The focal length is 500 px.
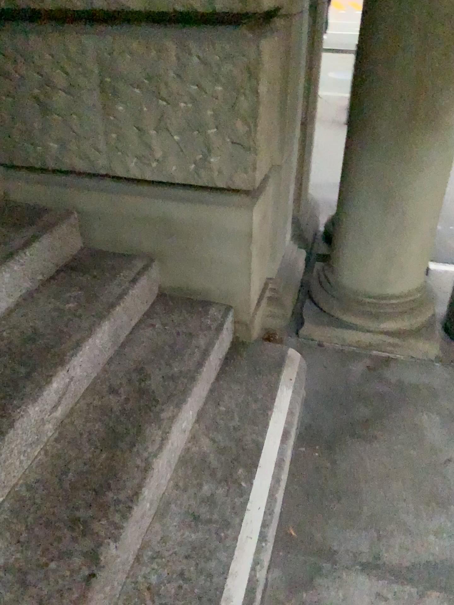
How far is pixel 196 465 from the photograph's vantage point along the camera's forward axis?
1483mm

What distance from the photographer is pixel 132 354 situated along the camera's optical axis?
1666mm

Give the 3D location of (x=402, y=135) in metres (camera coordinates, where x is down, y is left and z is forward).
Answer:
(-0.57, -0.63, 1.78)

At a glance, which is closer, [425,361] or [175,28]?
[175,28]

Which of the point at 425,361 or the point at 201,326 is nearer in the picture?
the point at 201,326

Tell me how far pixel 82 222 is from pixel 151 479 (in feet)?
3.41

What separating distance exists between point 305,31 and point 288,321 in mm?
1321

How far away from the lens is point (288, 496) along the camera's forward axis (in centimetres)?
156

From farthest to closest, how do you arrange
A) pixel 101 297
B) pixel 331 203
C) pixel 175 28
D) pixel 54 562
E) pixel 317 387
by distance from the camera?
pixel 331 203
pixel 317 387
pixel 101 297
pixel 175 28
pixel 54 562

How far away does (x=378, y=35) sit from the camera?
5.46 feet

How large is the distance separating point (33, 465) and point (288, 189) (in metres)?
1.58

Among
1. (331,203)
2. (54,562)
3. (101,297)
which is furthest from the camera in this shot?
(331,203)

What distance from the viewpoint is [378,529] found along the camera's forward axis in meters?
1.48

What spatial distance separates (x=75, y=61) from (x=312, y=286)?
132 cm

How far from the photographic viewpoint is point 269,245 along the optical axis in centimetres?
213

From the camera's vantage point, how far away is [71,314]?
1.58 metres

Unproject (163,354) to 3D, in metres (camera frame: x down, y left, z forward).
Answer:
(0.20, 0.21, 1.67)

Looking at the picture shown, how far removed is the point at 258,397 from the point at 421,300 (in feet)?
2.98

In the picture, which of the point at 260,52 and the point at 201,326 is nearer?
the point at 260,52

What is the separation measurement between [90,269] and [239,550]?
42.3 inches

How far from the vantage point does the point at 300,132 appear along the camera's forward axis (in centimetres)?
252

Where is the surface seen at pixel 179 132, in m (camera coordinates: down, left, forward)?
(-0.53, 0.15, 1.63)

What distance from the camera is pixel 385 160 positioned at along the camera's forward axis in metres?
1.85
